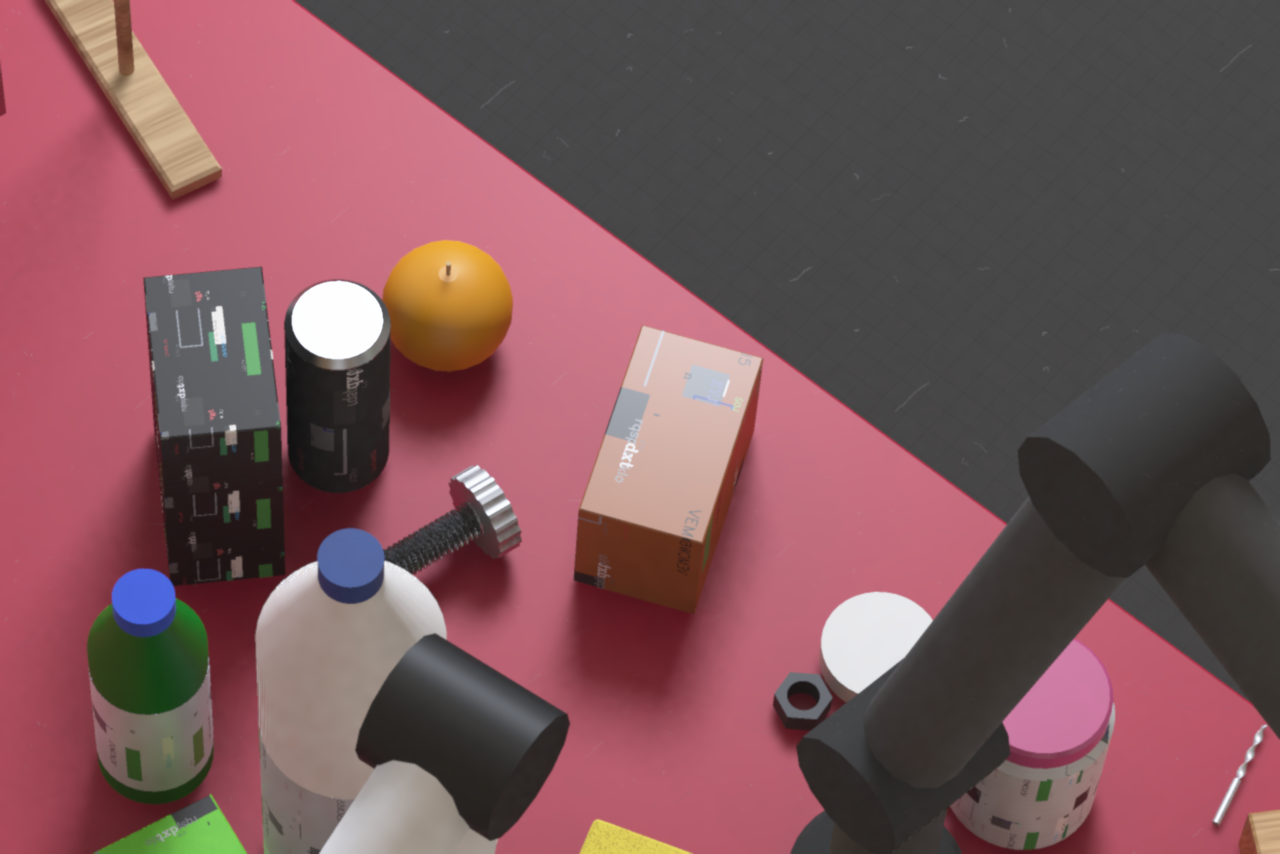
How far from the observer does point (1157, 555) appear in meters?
2.043

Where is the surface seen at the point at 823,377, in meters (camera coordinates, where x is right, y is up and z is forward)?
(0.122, 0.033, 3.444)

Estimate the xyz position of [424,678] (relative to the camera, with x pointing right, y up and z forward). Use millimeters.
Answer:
(-85, -99, 2031)

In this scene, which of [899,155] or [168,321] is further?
[899,155]

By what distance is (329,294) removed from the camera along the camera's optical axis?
258.9 cm

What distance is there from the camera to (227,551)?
2.629 m

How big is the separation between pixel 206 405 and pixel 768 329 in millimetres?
977

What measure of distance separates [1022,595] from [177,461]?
0.546 metres

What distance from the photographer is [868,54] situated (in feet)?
11.733

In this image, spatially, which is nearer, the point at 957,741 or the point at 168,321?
the point at 957,741

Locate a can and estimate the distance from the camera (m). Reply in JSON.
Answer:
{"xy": [337, 385], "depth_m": 2.585}

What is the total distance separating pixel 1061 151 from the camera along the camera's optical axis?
3.543m

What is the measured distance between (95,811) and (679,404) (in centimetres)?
35.9

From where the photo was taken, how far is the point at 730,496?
8.792ft

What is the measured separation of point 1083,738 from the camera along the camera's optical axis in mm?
2517

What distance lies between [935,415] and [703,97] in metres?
0.292

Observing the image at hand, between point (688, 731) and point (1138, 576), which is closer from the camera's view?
point (688, 731)

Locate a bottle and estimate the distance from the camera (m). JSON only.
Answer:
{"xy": [328, 681], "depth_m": 2.348}

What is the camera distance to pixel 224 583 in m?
2.656
